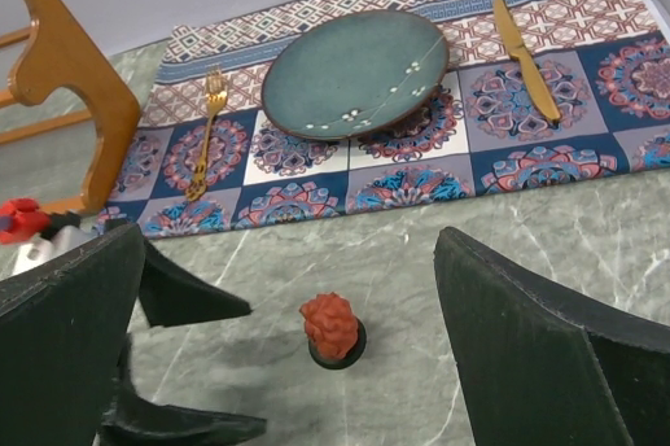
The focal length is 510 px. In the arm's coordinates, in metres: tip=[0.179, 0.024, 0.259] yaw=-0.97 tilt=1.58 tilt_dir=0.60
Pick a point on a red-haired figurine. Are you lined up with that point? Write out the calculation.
Red-haired figurine: at (337, 339)
Where the gripper would land if lowered straight down: (432, 442)
Error right in the picture ≈ -0.049 m
Error up in the picture ≈ 0.060 m
Picture right, in the arm's axes = (cos(yaw), sin(yaw)) = (cos(-0.97), sin(-0.97)) = (0.565, -0.825)
Picture up, in the arm's axes = (-sin(yaw), cos(yaw)) = (0.825, 0.565)
Move = error right × picture right + error up × picture up = -0.049 × (0.565, -0.825) + 0.060 × (0.825, 0.565) = (0.022, 0.074) m
Goal = tip + move = (0.179, 0.024) + (0.022, 0.074) = (0.201, 0.098) m
Length of the move = √(0.022² + 0.074²) = 0.077 m
Lined up (within 0.02 m)? 0.077 ≥ 0.02, so no
